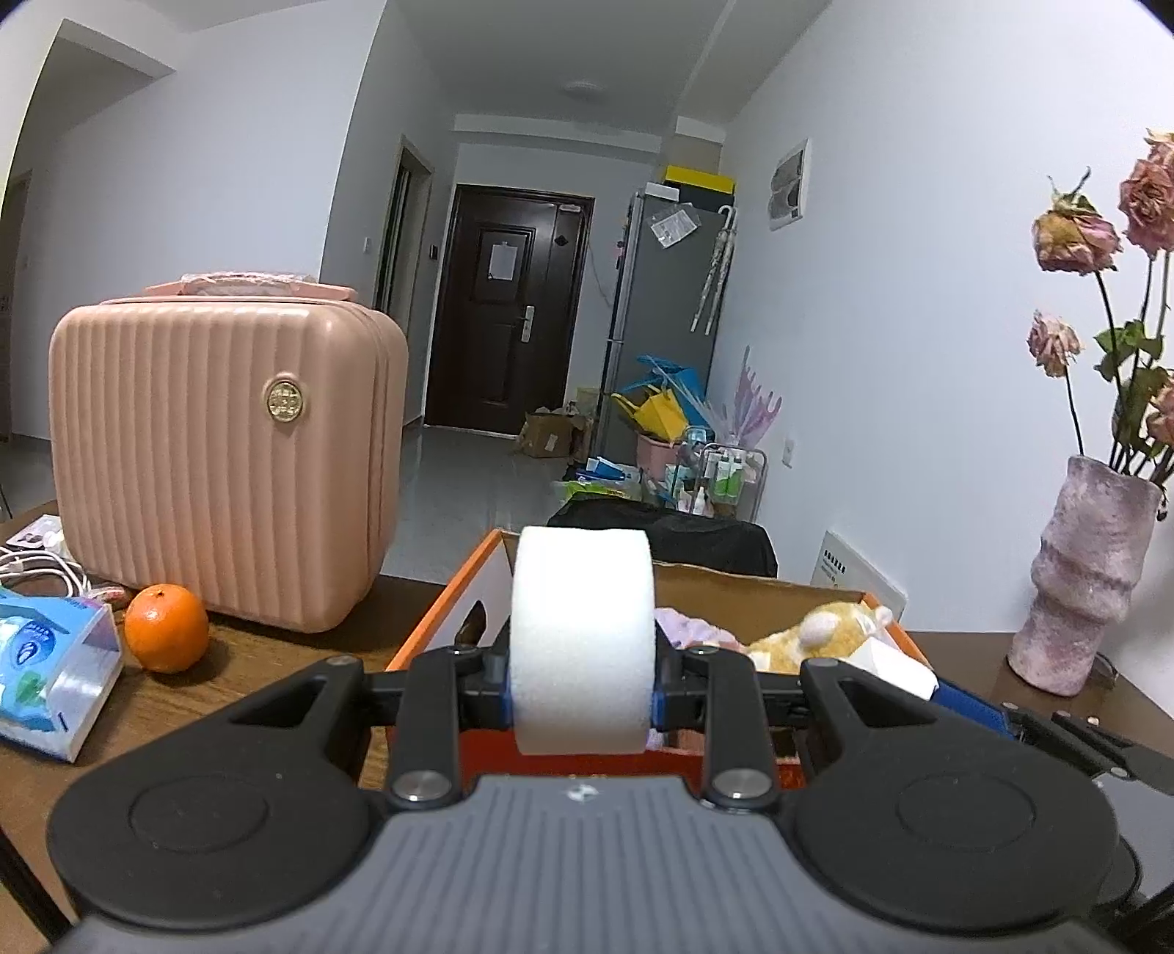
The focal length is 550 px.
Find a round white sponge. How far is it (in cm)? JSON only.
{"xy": [582, 639], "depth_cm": 10.9}
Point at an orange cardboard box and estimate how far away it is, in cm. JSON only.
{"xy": [434, 624], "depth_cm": 29.4}
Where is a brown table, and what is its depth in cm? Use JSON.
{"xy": [243, 661], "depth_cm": 31.3}
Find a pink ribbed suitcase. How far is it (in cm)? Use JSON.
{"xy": [221, 456], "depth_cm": 30.3}
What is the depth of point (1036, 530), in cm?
66.8
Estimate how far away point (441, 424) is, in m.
4.664
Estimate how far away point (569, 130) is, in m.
3.701
